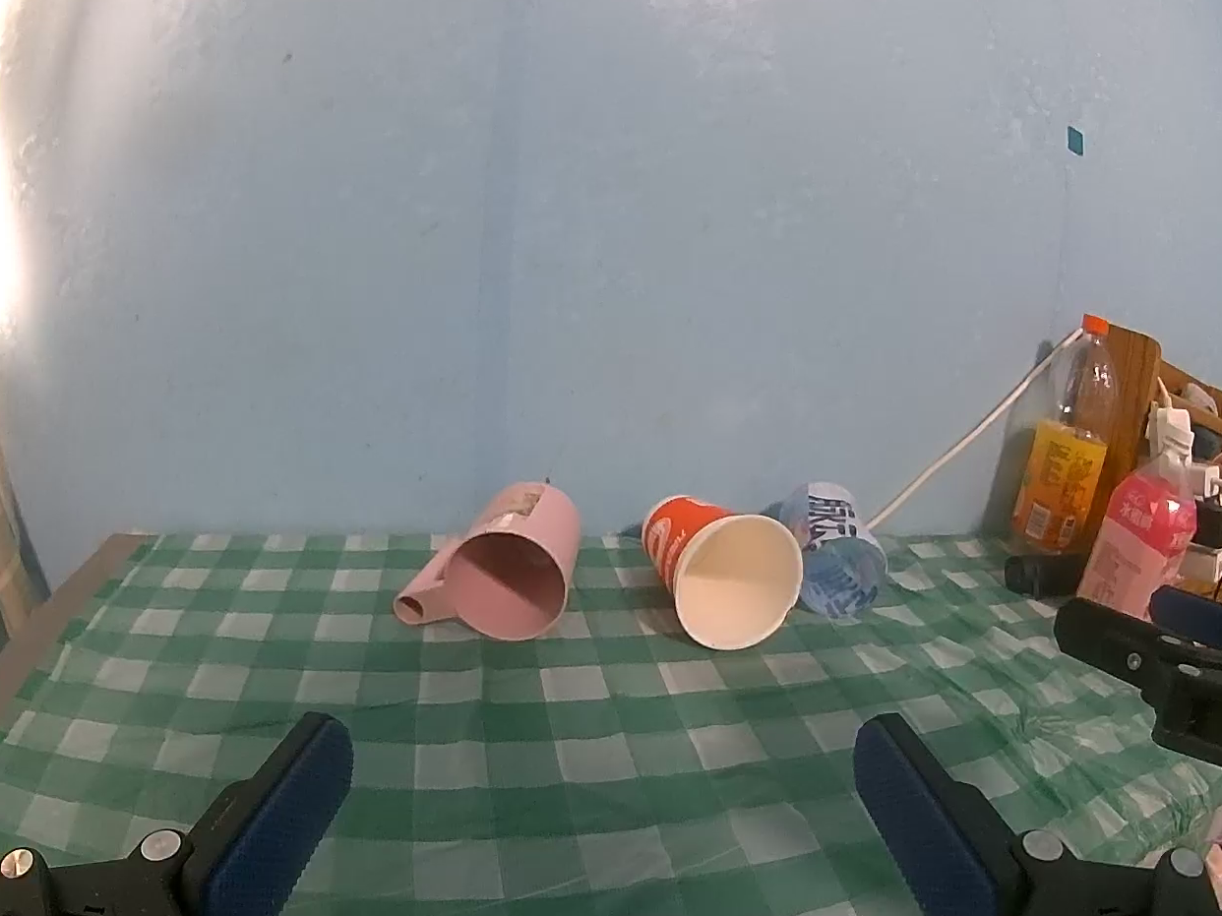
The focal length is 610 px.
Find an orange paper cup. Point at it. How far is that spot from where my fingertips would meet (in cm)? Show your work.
Where the fingertips would meet: at (599, 696), depth ≈ 13.1 cm
Orange paper cup: at (731, 571), depth ≈ 39.5 cm
Forward = object depth − fingertip depth = 39.5 − 13.1 = 26.4 cm
Right of the fingertips ≈ 8.7 cm
Down from the fingertips ≈ -1.3 cm
Distance = √(forward² + right² + down²) = √(26.4² + 8.7² + (-1.3)²) = 27.8 cm
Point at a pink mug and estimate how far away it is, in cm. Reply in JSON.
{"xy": [502, 580], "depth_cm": 39.4}
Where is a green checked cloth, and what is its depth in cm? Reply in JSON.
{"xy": [600, 890], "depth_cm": 21.5}
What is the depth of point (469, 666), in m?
0.340
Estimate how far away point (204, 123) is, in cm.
30.9
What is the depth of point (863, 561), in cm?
40.2
